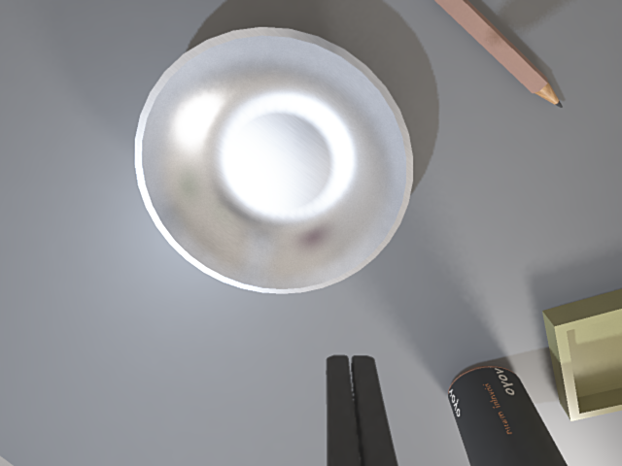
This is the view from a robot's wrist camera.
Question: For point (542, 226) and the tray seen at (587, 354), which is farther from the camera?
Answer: tray seen at (587, 354)

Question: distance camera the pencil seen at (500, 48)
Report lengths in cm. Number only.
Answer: 17.3

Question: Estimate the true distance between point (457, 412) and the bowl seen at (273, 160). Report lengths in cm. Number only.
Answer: 21.2

